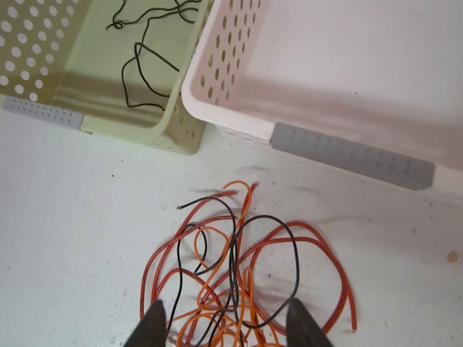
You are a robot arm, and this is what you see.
tcp to the white basket near column 420, row 67 along the approach axis, how far
Use metres.
Answer:
about 0.162 metres
How far from the camera would you say the green basket near column 44, row 62 is, in metres?
Answer:
about 0.289 metres
To line the hand up with the green basket near column 44, row 62, how far left or right, and how far up or down, in metres?
Answer:
0.190 metres to the left, 0.050 metres up
How do I reposition the tool tip sideways and up or down so it's aimed at the white basket near column 420, row 67, in metres?
Answer:
0.166 metres to the right, 0.056 metres up
